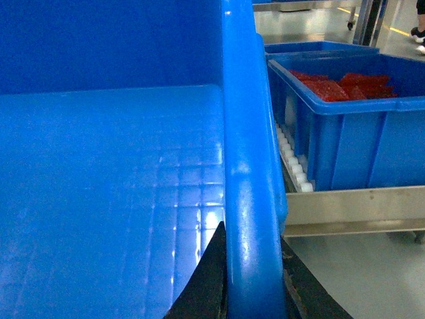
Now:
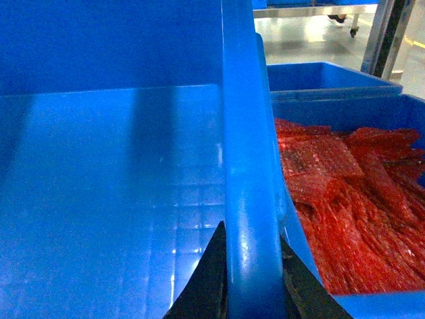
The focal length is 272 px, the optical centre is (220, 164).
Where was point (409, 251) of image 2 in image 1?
hidden
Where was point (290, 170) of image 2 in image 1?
hidden
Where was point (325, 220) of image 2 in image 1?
hidden
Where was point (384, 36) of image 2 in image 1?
[368, 16]
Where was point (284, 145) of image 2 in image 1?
hidden
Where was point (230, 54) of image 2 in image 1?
moved
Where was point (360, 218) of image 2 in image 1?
hidden
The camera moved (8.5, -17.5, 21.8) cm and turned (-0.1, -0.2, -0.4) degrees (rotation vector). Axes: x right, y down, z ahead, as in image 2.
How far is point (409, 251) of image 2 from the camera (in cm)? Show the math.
In image 1: hidden, so can't triangulate
Estimated depth ≈ 32.4 cm
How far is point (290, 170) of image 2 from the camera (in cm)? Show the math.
In image 1: hidden, so can't triangulate
Estimated depth ≈ 46.2 cm
